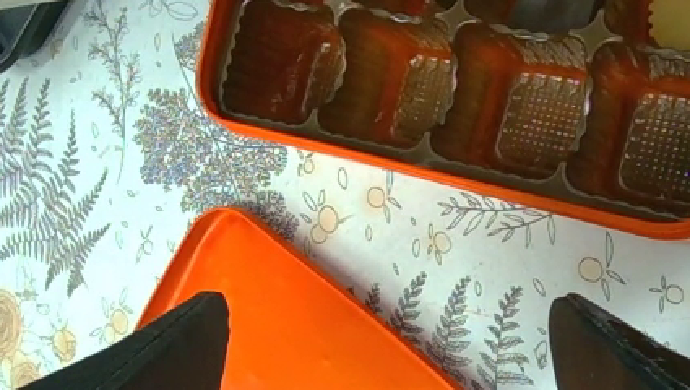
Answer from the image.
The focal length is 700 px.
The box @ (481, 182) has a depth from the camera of 19 centimeters.
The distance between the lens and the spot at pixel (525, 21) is 23 centimeters.
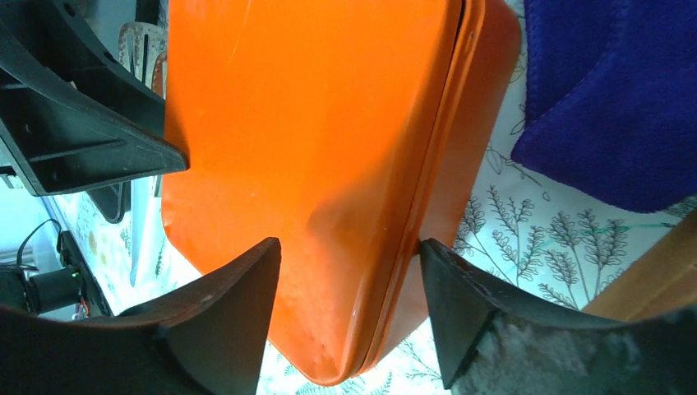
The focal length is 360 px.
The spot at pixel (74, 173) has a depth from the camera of 22 centimeters.
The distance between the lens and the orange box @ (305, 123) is 15 centimeters.
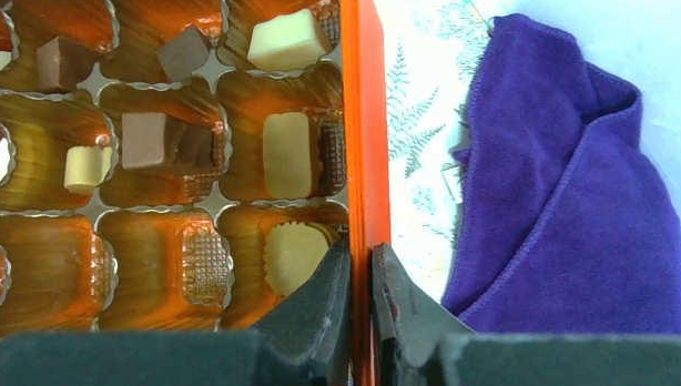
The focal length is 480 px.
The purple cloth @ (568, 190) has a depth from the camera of 30 centimeters.
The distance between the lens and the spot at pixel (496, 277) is 31 centimeters.
